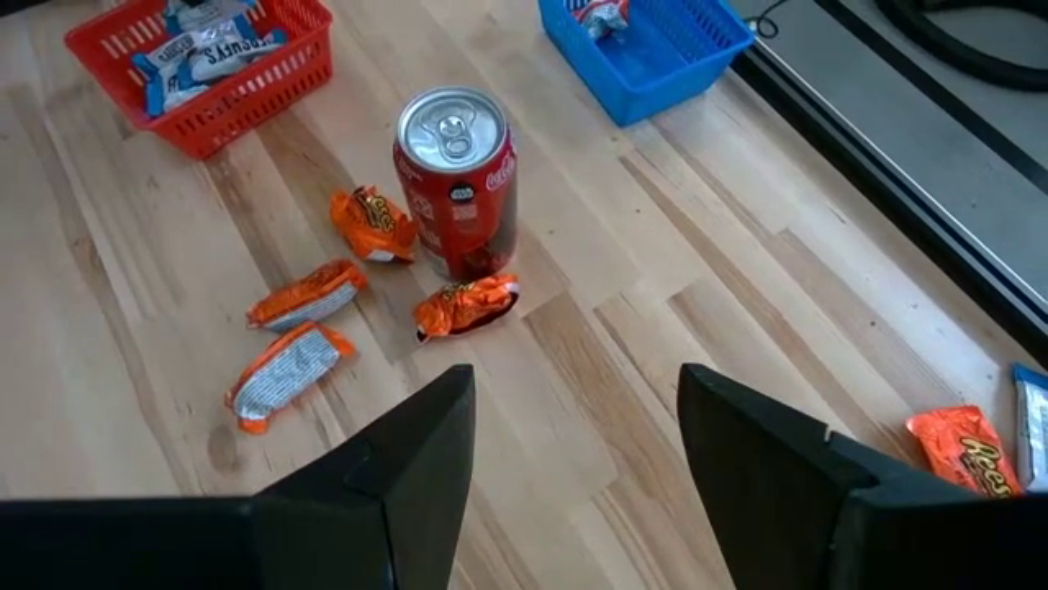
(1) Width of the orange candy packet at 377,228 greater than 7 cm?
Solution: No
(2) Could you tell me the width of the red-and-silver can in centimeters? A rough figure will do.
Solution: 6 cm
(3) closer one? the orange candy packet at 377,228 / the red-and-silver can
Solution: The red-and-silver can
